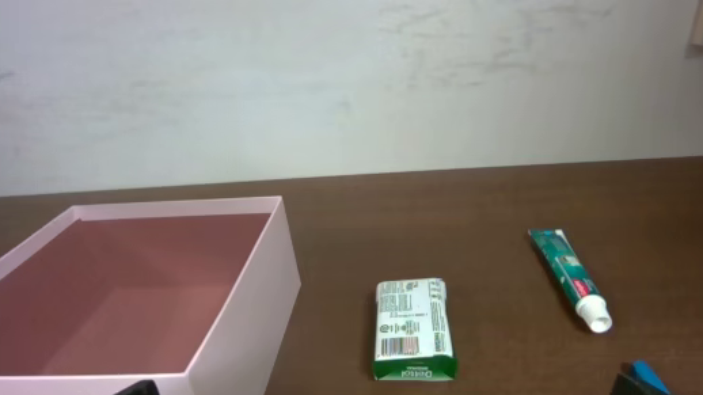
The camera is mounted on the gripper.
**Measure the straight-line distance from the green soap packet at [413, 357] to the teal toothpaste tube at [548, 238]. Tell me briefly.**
Close to 8.2 in.

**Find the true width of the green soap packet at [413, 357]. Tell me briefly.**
2.0 in, roughly.

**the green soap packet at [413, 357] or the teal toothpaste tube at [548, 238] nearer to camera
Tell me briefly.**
The green soap packet, I think.

